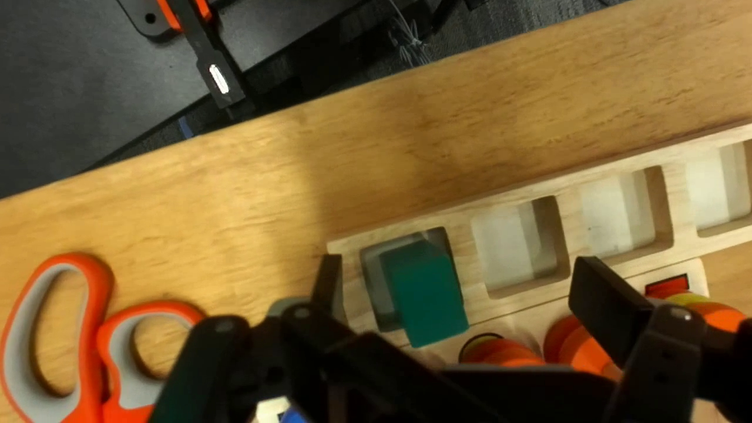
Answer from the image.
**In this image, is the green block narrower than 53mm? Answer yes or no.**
yes

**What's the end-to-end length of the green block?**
40mm

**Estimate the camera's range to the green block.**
162mm

